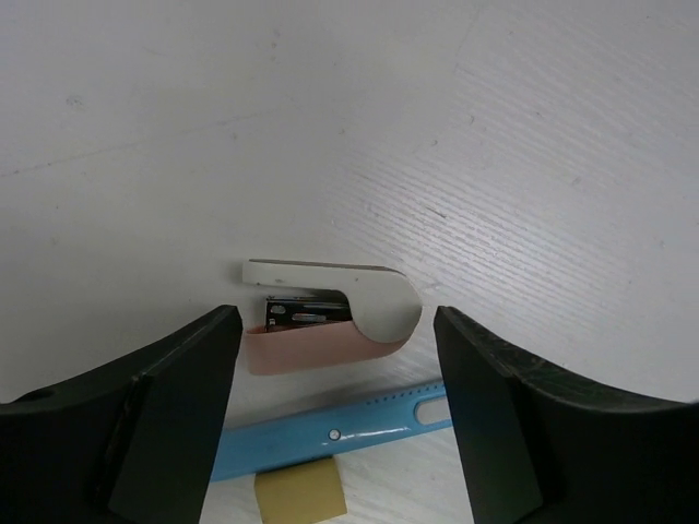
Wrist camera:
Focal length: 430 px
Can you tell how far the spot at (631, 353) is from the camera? Somewhere near 19.3 centimetres.
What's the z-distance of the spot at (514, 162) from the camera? Depth: 18.8 centimetres.
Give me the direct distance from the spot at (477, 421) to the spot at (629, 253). I get 13.9 centimetres.
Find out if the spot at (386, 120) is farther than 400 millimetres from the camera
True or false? false
